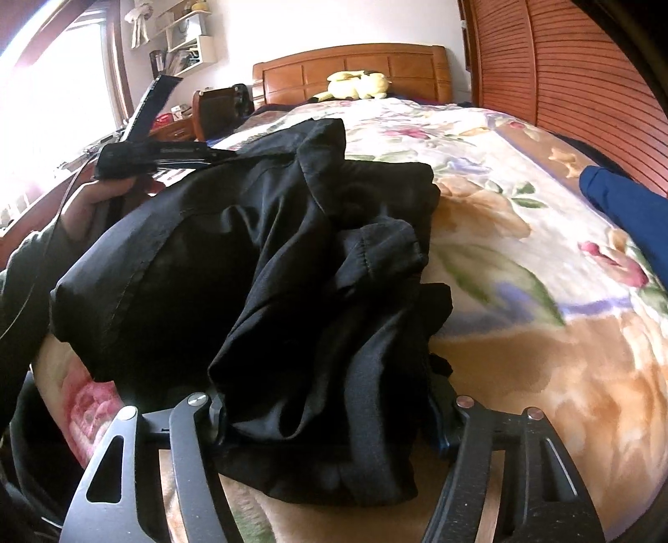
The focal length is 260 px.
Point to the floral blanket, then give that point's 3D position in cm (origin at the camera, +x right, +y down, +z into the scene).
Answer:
(522, 259), at (13.0, -1.7, 14.5)

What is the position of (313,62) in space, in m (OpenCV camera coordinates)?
(-0.132, -1.562, 1.339)

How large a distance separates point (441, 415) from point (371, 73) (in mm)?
1756

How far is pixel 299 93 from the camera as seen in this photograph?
58.39 inches

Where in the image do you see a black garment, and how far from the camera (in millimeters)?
(292, 259), 99 millimeters

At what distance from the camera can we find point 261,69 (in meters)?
1.417

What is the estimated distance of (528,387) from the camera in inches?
3.63

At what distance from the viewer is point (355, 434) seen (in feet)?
0.243

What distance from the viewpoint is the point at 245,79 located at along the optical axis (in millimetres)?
1517

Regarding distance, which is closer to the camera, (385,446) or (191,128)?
(385,446)

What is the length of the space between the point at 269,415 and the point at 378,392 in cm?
3.8

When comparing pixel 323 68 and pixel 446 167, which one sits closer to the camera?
pixel 446 167

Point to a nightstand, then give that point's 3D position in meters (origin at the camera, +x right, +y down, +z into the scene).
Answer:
[175, 130], at (-1.117, -1.103, 1.378)

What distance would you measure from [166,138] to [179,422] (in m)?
1.981

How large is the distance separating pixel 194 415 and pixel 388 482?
0.065 metres

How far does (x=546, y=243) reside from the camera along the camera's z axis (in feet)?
0.483

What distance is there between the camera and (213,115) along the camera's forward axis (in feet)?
3.888

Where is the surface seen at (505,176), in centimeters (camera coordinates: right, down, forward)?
(22.1, -13.8, 26.1)

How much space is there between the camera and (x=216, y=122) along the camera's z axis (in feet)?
4.073
